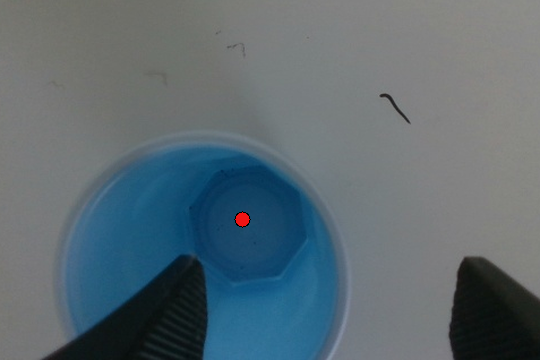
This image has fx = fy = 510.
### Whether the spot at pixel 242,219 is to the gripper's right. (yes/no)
No.

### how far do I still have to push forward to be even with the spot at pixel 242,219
3.5 inches.

